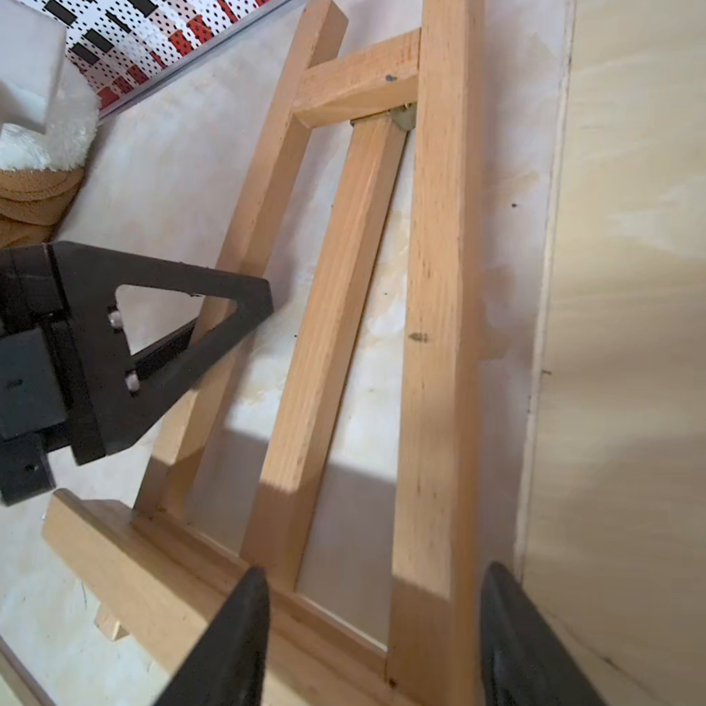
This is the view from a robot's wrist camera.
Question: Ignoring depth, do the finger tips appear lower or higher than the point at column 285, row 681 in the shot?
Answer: Higher.

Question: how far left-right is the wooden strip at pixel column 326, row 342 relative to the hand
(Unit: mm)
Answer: Left 16 mm.

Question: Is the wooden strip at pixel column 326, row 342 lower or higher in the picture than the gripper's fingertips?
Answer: Higher.

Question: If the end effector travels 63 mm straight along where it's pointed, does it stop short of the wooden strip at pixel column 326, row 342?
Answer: Yes.

